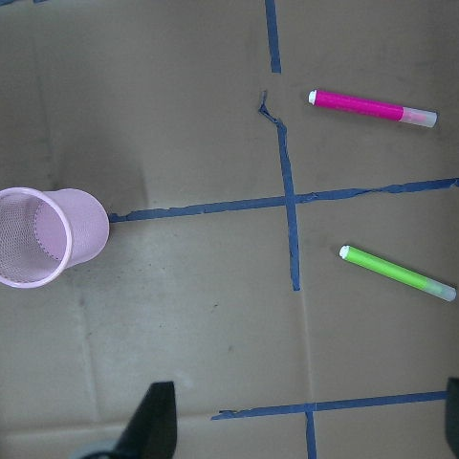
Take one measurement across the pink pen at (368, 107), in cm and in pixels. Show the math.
Actual size ~ 13.4 cm
Endpoints: (309, 96), (435, 120)
Apparent size = sqrt((435 - 309)**2 + (120 - 96)**2) = 128 px
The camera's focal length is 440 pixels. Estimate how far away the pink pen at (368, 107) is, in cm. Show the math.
Depth = focal length * actual size / apparent size = 440 * 13.4 / 128 = 46.1 cm
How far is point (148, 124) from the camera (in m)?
0.472
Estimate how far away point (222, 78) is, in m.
0.466
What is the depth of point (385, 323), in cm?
49.4
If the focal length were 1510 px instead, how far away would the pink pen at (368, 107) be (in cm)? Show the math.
Depth = focal length * actual size / apparent size = 1510 * 13.4 / 128 = 158.1 cm
